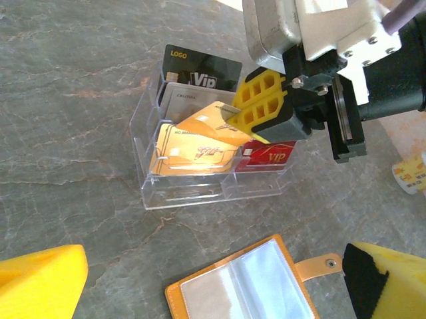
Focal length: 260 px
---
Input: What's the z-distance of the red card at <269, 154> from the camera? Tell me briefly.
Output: Maybe 32.2 cm.
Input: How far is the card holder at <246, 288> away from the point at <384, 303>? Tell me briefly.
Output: I get 21.4 cm.
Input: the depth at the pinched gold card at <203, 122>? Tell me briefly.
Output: The depth is 22.6 cm.
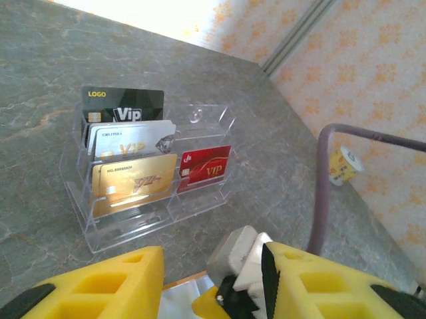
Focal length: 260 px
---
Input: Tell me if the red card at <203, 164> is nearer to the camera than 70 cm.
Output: Yes
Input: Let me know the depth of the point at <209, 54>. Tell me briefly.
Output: Roughly 68.9 cm.
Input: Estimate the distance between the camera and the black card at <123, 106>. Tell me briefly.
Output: That's 24.8 cm.
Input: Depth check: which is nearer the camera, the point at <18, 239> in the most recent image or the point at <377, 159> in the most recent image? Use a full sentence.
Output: The point at <18, 239> in the most recent image is the nearer one.
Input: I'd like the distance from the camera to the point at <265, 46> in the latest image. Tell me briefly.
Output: I'd say 80.5 cm.
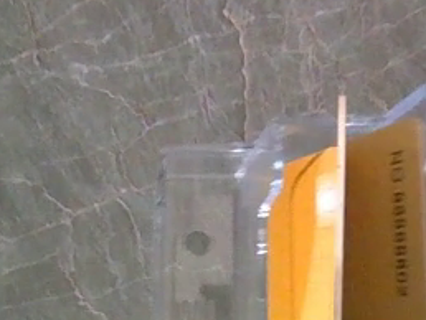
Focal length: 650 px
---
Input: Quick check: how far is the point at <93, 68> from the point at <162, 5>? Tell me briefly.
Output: That's roughly 2.6 cm.
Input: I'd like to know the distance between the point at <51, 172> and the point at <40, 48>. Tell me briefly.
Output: It comes to 3.4 cm.
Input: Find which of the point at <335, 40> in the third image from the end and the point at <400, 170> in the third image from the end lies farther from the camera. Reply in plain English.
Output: Probably the point at <400, 170> in the third image from the end.
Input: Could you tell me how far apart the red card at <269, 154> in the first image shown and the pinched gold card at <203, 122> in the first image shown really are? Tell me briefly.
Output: The distance is about 12.7 cm.
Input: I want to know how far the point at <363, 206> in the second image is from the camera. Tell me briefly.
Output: Depth: 63.5 cm.
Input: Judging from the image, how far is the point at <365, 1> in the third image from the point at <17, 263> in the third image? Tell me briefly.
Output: Somewhere around 11.8 cm.
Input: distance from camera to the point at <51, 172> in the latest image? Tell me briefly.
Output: Its depth is about 18.0 cm.
